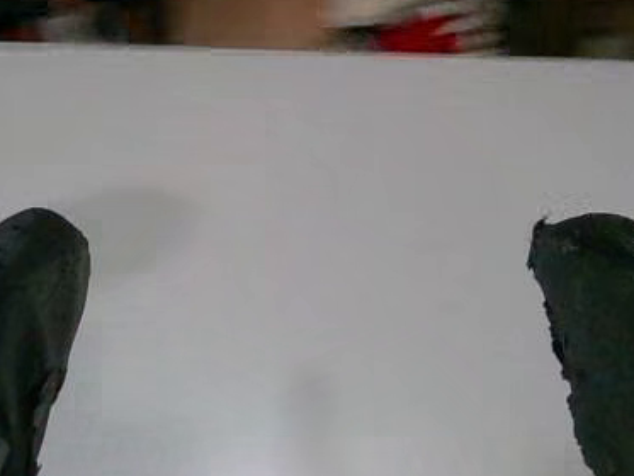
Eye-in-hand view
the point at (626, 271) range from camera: 8 centimeters
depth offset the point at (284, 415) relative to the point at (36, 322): 14 centimeters
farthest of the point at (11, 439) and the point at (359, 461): The point at (359, 461)
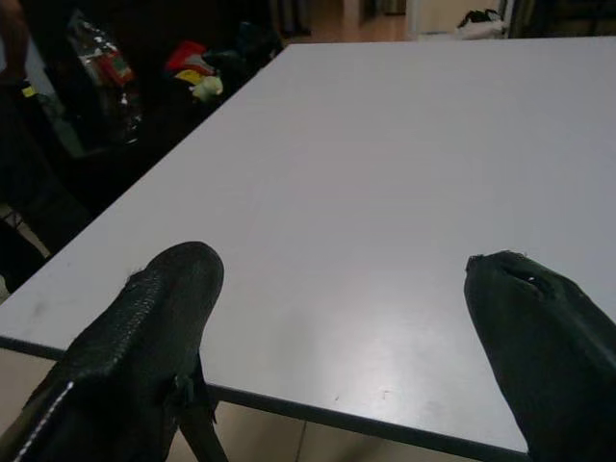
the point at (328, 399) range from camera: 19 centimeters
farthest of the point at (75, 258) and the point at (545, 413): The point at (75, 258)
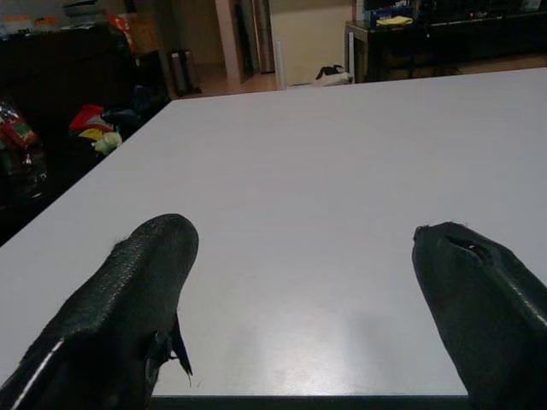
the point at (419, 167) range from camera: 36 centimeters
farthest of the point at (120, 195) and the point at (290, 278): The point at (120, 195)
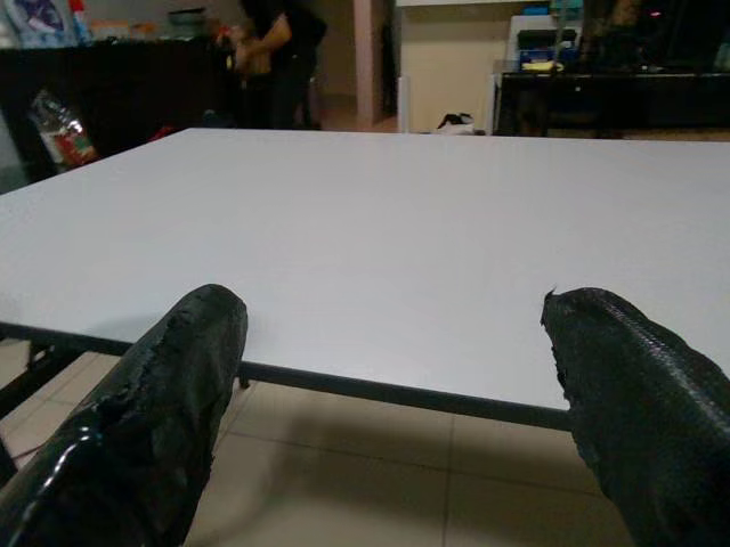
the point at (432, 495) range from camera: 88 centimeters
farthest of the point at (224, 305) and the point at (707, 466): The point at (224, 305)
